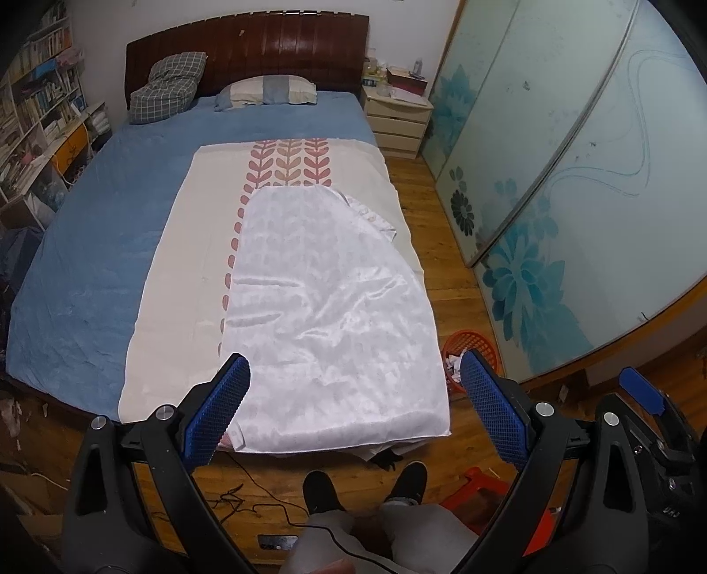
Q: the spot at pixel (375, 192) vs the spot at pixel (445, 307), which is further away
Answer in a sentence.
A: Out of the spot at pixel (375, 192) and the spot at pixel (445, 307), the one further from the camera is the spot at pixel (445, 307).
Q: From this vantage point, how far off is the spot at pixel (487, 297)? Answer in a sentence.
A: The camera sees the spot at pixel (487, 297) at a depth of 125.8 centimeters.
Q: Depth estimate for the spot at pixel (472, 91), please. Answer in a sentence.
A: The distance from the camera to the spot at pixel (472, 91) is 108.8 centimeters.
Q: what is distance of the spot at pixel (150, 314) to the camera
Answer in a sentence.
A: The spot at pixel (150, 314) sits 56.2 centimeters from the camera.
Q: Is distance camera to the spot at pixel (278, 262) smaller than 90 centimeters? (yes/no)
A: yes
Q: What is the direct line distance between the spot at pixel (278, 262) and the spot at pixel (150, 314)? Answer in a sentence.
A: The distance separating the spot at pixel (278, 262) and the spot at pixel (150, 314) is roughly 38.4 centimeters.
